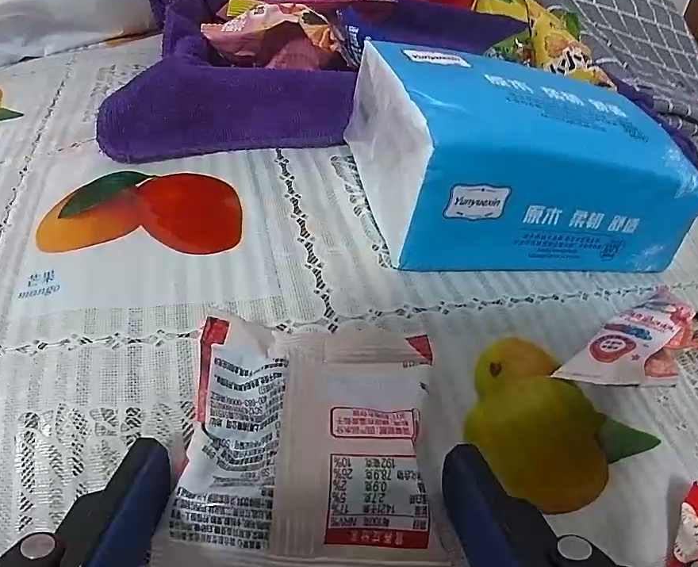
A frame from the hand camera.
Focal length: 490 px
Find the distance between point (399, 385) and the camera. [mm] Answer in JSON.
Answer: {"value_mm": 131}
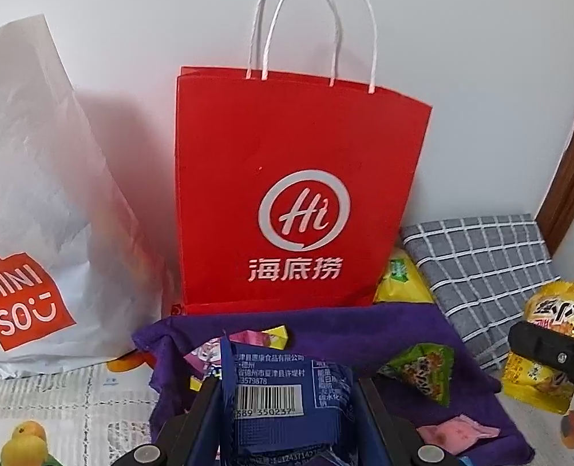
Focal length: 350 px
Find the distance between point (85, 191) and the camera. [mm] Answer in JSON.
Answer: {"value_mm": 235}
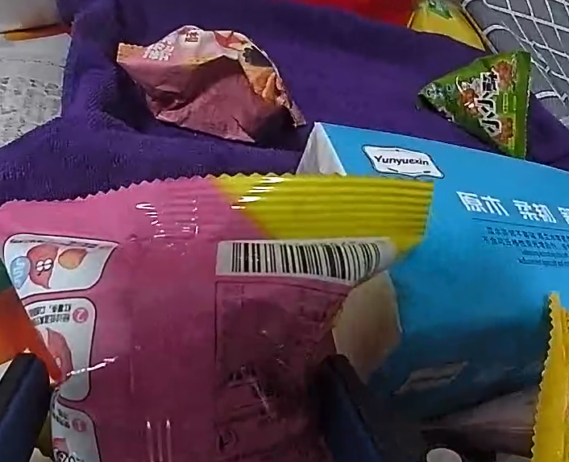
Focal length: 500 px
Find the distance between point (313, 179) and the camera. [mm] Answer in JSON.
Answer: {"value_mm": 106}
